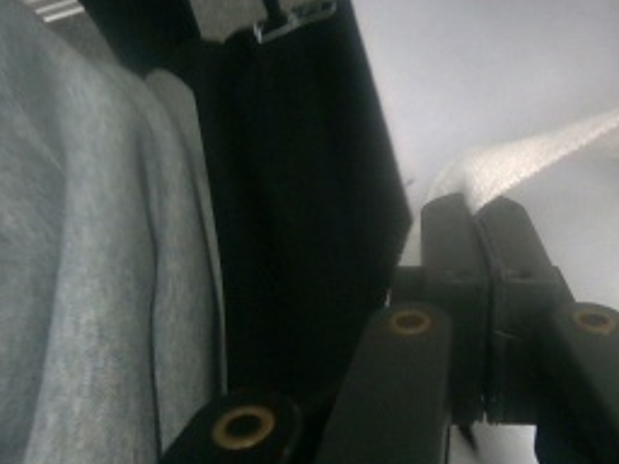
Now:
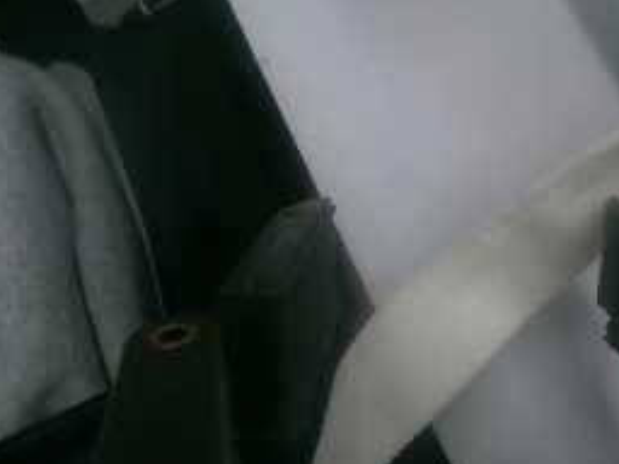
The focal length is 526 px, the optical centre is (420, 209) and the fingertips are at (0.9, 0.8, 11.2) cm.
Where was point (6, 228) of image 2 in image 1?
[91, 289]
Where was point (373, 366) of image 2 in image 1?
out of view
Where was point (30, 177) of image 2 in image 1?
[124, 228]
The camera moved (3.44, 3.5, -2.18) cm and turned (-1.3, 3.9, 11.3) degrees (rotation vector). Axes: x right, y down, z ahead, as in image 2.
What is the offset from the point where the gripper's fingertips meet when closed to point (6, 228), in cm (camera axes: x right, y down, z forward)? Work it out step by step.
Match in image 1: (91, 289)
Lens distortion: small
Without the rotation = (91, 289) rotated by (1.3, -3.9, -11.3) degrees = (63, 349)
Disparity in y = 349 - 228 = 121 px
Pixels from centre = 349 - 209 = 140 px
Depth = (focal length · move down - pixels from centre · move ahead) / disparity = (526 · 3.5 - 140 · (-2.18)) / 121 = (1841 - (-305.2)) / 121 = 2146.2 / 121 = 17.7 cm
Right of the camera ≈ -14.1 cm
Down from the camera ≈ 0.7 cm
From the fingertips = (right, down, depth) - fingertips = (-14.1, 0.7, 17.7) - (0.9, 0.8, 11.2) = (-15.0, -0.1, 6.5) cm
Between the fingers? no
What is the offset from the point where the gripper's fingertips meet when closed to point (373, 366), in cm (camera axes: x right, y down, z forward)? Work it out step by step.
Match in image 1: out of view, so can't triangulate
Estimated depth ≈ 10.3 cm
Right of the camera = (x - centre x) · depth / focal length = (373 - 420) · 10.3 / 526 = -0.9 cm
Down from the camera = (y - centre y) · depth / focal length = (366 - 209) · 10.3 / 526 = 3.1 cm
From the fingertips = (right, down, depth) - fingertips = (-0.9, 3.1, 10.3) - (0.9, 0.8, 11.2) = (-1.8, 2.3, -0.9) cm
Between the fingers? no
